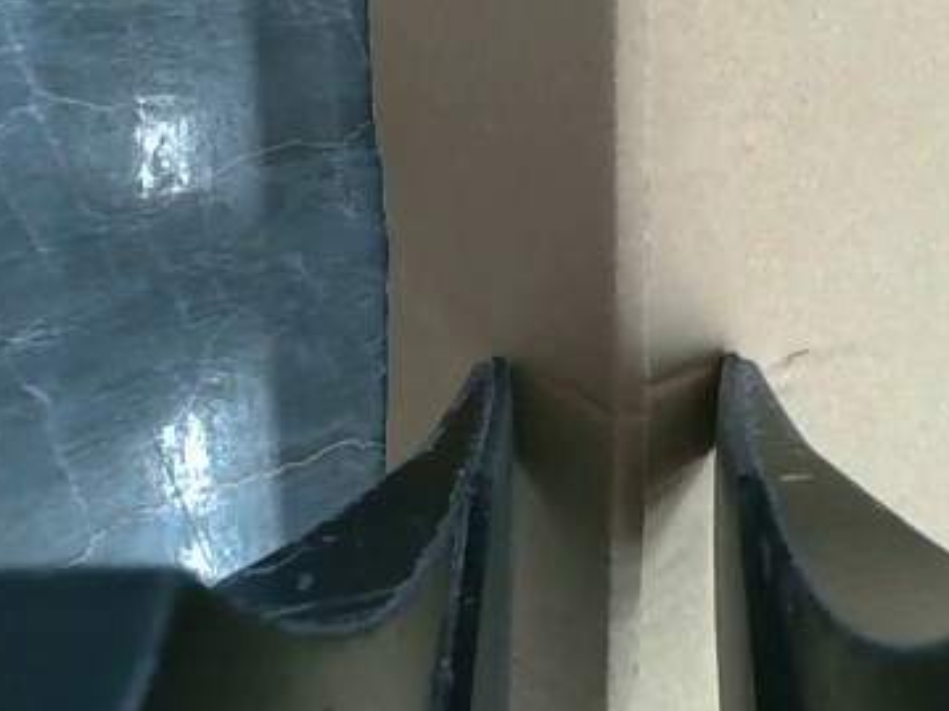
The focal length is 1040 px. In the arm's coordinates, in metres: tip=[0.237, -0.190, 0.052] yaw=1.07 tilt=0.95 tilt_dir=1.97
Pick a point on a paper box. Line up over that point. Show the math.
Paper box: pixel (844, 38)
Where the gripper would land: (452, 323)
Error right in the picture ≈ 0.030 m
Error up in the picture ≈ 0.048 m
Picture right, in the arm's axes = (cos(yaw), sin(yaw)) = (cos(1.07), sin(1.07)) = (0.480, 0.877)
Picture up, in the arm's axes = (-sin(yaw), cos(yaw)) = (-0.877, 0.480)
Move = error right · picture right + error up · picture up = 0.030 · (0.480, 0.877) + 0.048 · (-0.877, 0.480) = (-0.028, 0.049) m
New position = tip + move = (0.237, -0.190) + (-0.028, 0.049) = (0.209, -0.141) m
Distance to move = √((-0.028)² + 0.049²) = 0.056 m
Already lined up (within 0.02 m)? 0.056 ≥ 0.02, so no
